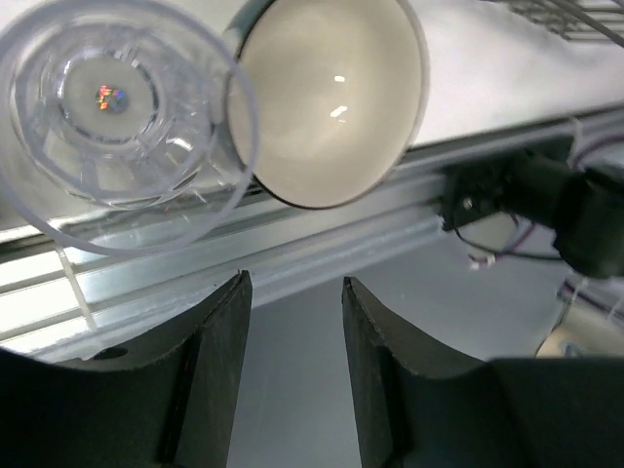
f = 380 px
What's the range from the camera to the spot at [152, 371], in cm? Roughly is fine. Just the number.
6

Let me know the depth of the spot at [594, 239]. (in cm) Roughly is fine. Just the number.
30

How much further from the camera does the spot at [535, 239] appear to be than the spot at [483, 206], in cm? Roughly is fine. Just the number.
12

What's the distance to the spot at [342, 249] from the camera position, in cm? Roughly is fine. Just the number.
32

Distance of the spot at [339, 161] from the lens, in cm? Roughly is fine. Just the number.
24

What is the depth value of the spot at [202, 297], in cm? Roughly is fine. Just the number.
27

